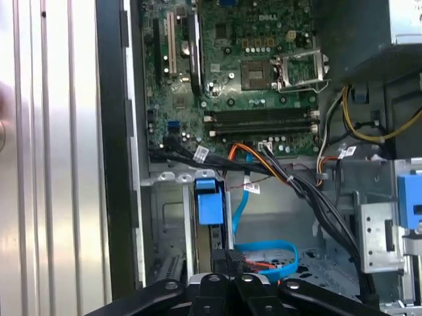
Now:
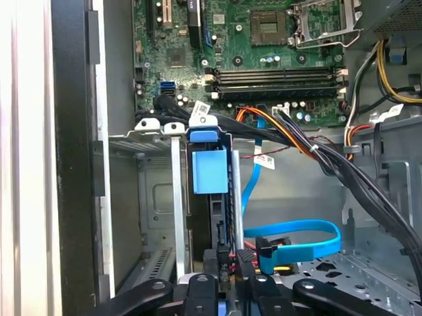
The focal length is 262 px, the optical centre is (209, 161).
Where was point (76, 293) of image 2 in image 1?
[122, 294]
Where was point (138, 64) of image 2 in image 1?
[149, 106]
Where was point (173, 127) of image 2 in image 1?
[184, 178]
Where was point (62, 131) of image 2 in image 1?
[110, 185]
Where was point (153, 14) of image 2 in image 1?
[161, 65]
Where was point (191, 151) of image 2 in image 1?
[197, 194]
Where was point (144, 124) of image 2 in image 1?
[163, 176]
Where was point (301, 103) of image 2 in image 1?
[282, 138]
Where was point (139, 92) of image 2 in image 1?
[151, 130]
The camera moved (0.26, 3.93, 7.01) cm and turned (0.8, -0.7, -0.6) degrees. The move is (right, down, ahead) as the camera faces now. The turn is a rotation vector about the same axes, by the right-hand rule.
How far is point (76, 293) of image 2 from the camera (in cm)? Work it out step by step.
Same point in image 1: (122, 294)
Lens distortion: small
Without the rotation = (122, 294) rotated by (-0.8, 0.7, 0.6) degrees = (124, 297)
Disparity in x = 124 - 76 = 48 px
Pixels from centre = 124 - 209 = -85 px
Depth = (focal length * move right - pixels from centre * move ahead) / disparity = (262 * 0.26 - (-85) * 7.01) / 48 = (68.12 - (-595.85)) / 48 = 663.97 / 48 = 13.8 cm
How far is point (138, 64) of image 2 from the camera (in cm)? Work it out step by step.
Same point in image 1: (149, 106)
Lens distortion: small
Without the rotation = (149, 106) rotated by (-0.8, 0.7, 0.6) degrees = (153, 109)
Disparity in y = 109 - 64 = 45 px
Pixels from centre = 109 - 161 = -52 px
Depth = (focal length * move down - pixels from centre * move ahead) / disparity = (262 * 3.93 - (-52) * 7.01) / 45 = (1029.66 - (-364.52)) / 45 = 1394.18 / 45 = 31.0 cm
